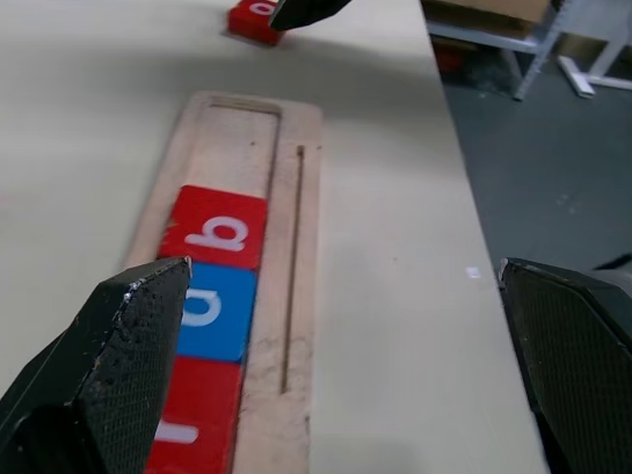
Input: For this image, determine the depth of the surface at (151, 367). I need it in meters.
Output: 0.080 meters
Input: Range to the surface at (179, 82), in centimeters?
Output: 21.8 centimeters
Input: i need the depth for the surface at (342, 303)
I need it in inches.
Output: 5.9 inches
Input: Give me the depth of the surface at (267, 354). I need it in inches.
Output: 4.8 inches
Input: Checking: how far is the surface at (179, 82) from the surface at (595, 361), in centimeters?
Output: 20.6 centimeters
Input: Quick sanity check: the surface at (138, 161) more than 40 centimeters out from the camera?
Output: no
